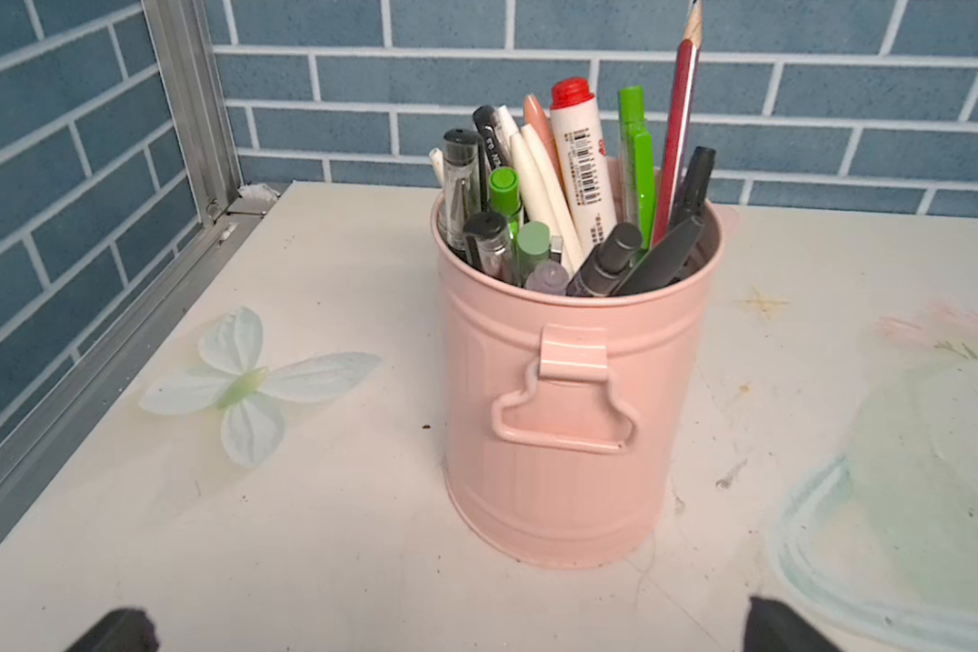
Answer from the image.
The forward offset of the pink cup at (568,373) from the gripper's fingertips along the gripper's pointing direction is 3in.
With the gripper as reference, the pink cup at (568,373) sits to the right.
